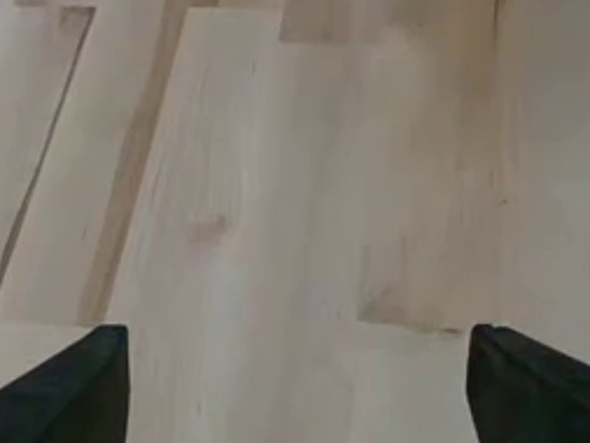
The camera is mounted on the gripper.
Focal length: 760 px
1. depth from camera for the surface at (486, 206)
27 centimeters.
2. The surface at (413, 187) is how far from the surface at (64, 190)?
13 centimeters.
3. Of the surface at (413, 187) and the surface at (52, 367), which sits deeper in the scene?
The surface at (413, 187).
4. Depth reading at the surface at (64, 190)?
29 centimeters.
